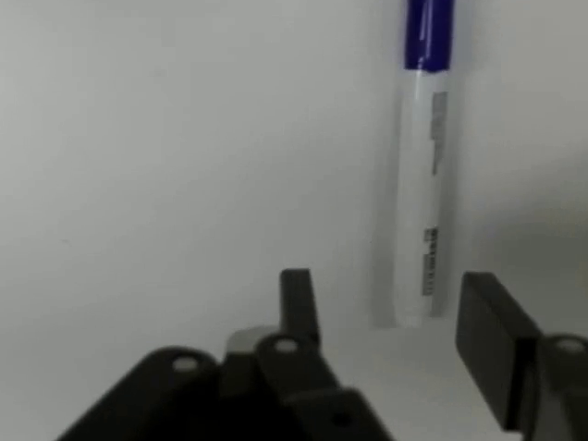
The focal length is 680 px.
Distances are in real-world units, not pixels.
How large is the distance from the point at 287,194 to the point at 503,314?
13.2 centimetres

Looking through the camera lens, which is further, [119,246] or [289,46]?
[119,246]

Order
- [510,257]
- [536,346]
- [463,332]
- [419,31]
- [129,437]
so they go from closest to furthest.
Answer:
[129,437], [536,346], [463,332], [419,31], [510,257]

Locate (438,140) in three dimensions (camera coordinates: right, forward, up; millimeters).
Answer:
(52, 249, 29)

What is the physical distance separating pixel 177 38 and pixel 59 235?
94mm

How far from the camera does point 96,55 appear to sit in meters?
0.257

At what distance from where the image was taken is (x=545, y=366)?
0.400 ft

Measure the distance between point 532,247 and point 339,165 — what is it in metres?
0.079

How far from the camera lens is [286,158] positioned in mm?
260

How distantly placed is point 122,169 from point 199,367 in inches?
6.50

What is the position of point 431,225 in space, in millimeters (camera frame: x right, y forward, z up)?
(51, 257, -2)

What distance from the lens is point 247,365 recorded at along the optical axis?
0.423ft

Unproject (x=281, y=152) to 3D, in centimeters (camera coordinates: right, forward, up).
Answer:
(-0.5, 25.9, 2.6)

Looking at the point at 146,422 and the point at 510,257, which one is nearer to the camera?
the point at 146,422

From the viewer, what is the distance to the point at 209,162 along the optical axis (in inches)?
10.36

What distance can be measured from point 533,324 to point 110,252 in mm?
186

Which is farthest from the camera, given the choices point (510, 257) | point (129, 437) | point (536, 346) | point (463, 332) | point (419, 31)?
point (510, 257)

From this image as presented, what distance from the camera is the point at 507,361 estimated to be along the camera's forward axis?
0.453 feet

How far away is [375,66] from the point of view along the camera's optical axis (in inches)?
9.77

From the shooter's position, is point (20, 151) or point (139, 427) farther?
point (20, 151)

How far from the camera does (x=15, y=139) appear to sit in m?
0.268

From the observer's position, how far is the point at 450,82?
24.7 centimetres
